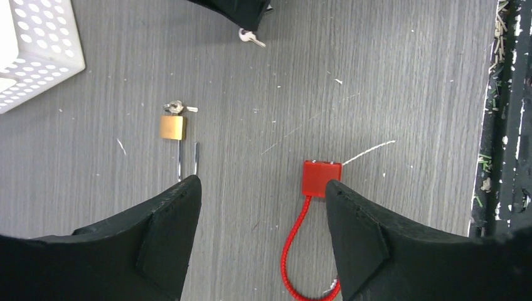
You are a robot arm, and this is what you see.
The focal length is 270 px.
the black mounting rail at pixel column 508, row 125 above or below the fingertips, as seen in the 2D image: Above.
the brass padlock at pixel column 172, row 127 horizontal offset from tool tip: Left 10.0 centimeters.
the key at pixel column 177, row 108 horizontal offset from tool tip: Left 9.6 centimeters.
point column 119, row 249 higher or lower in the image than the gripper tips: Lower.
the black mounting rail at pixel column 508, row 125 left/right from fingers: Right 19.0 centimeters.
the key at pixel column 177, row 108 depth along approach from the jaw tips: 14.8 centimeters.
